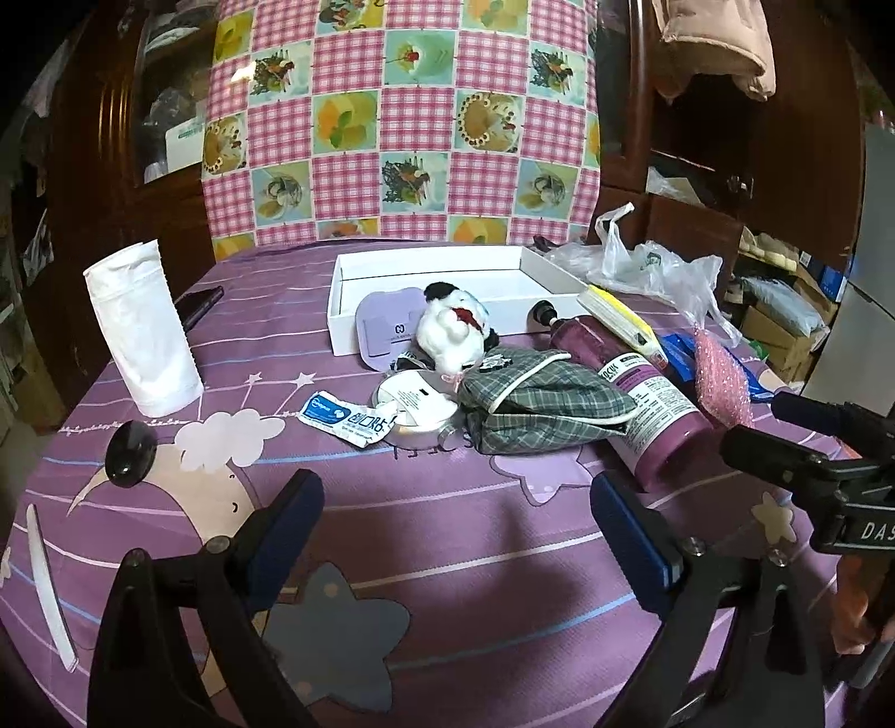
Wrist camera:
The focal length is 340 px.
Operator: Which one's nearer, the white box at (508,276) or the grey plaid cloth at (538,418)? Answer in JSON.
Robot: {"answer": "grey plaid cloth"}
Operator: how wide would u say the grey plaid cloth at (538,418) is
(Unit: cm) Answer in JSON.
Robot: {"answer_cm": 5.8}
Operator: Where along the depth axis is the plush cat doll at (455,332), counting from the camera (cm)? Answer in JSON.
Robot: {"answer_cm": 22.2}
